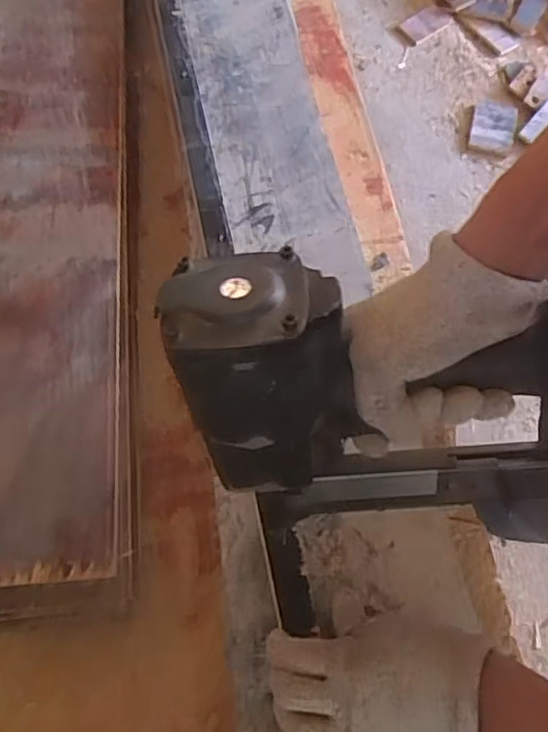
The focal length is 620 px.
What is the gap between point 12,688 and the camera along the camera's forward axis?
0.522m

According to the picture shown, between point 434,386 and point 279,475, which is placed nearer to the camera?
point 434,386

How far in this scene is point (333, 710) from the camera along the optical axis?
417mm

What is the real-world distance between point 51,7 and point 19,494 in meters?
0.552

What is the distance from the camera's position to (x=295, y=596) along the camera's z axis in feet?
1.578

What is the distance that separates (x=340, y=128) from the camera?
743mm

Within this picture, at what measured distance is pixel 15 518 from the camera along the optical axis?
0.493 metres

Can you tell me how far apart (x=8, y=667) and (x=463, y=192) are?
53.18 inches

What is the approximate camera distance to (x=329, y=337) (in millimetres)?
327

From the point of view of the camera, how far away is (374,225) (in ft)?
2.293

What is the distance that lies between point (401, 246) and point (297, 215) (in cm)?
14.5

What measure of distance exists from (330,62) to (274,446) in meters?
0.615

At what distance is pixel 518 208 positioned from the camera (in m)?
0.308

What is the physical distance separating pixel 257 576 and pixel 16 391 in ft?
0.825

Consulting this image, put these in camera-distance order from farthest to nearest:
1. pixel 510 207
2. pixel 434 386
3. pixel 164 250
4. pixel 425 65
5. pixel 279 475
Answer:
pixel 425 65, pixel 164 250, pixel 279 475, pixel 434 386, pixel 510 207

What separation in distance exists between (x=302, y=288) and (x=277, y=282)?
1.5cm

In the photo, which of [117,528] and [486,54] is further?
[486,54]

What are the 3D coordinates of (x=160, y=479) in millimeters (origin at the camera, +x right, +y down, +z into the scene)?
(-106, 103, 588)

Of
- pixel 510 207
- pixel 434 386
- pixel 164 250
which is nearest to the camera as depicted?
pixel 510 207

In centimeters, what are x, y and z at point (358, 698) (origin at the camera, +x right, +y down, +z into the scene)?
(5.3, 20.5, 40.0)

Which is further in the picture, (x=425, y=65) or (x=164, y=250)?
(x=425, y=65)

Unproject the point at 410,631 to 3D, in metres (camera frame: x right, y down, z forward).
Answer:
(0.093, 0.179, 0.435)

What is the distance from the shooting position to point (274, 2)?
2.331 feet
